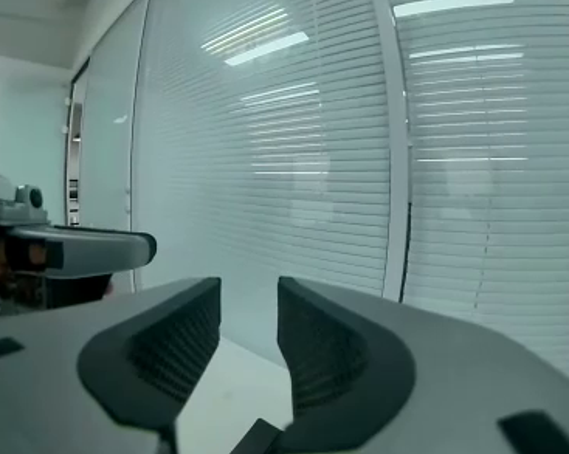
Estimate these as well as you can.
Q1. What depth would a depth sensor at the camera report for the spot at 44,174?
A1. approx. 170 centimetres

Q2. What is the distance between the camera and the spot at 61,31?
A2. approx. 140 centimetres

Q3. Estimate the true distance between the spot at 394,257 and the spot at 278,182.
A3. approx. 31 centimetres

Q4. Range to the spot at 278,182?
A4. approx. 58 centimetres

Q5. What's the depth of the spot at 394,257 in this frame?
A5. approx. 46 centimetres

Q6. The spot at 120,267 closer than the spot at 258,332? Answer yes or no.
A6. yes

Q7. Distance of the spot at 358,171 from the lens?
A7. approx. 48 centimetres

